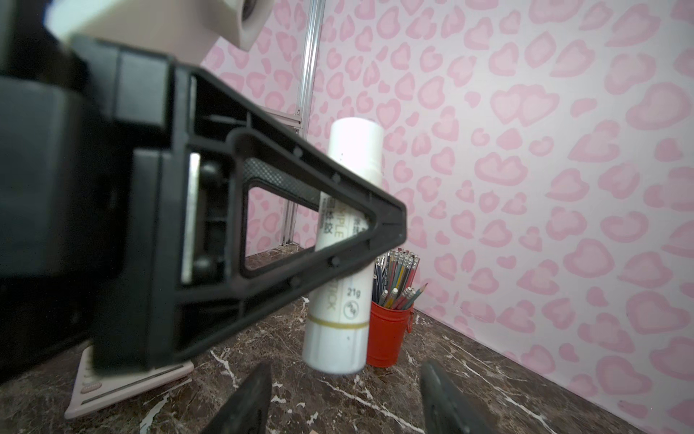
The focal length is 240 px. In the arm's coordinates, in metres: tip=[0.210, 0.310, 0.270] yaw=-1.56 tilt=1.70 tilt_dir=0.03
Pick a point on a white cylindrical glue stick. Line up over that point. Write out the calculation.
White cylindrical glue stick: pixel (336, 339)
Where the gripper would land: (342, 357)
Offset right in the image ≈ -0.003 m
Offset up in the image ≈ -0.004 m
Image right, in the arm's axes = (cos(yaw), sin(yaw)) = (cos(-1.56), sin(-1.56)) = (0.011, -1.000)
Image up, in the arm's axes = (-sin(yaw), cos(yaw)) = (1.000, 0.011)
Move = offset right * image right + offset up * image up = -0.003 * (0.011, -1.000) + (-0.004) * (1.000, 0.011) = (-0.004, 0.003) m
Goal = tip + move = (0.210, 0.310) + (-0.004, 0.003) = (0.206, 0.313) m
Distance to move = sqrt((-0.004)^2 + 0.003^2) = 0.005 m
Lined up before moving (within 0.02 m)? 0.005 < 0.02, so yes
